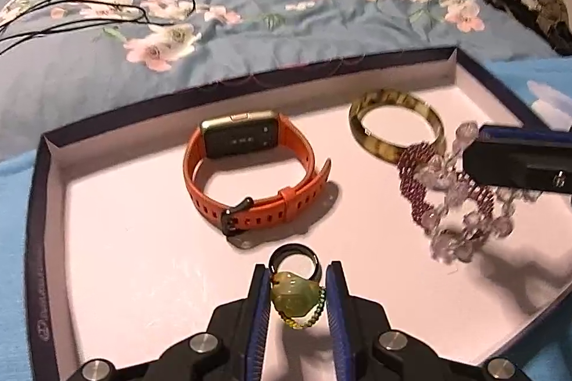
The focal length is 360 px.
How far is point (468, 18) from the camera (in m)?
0.595
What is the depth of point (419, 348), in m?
0.075
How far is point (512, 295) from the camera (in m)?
0.150
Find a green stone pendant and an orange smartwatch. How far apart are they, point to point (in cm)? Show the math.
Green stone pendant: pixel (295, 295), depth ~ 11.5 cm
Orange smartwatch: pixel (263, 130), depth ~ 18.8 cm
Gap in the image plane ~ 6.7 cm
Depth gap = 18.8 - 11.5 = 7.3 cm
Straight-line distance = sqrt(gap in the image plane**2 + depth gap**2) = sqrt(6.7**2 + 7.3**2) = 9.9 cm
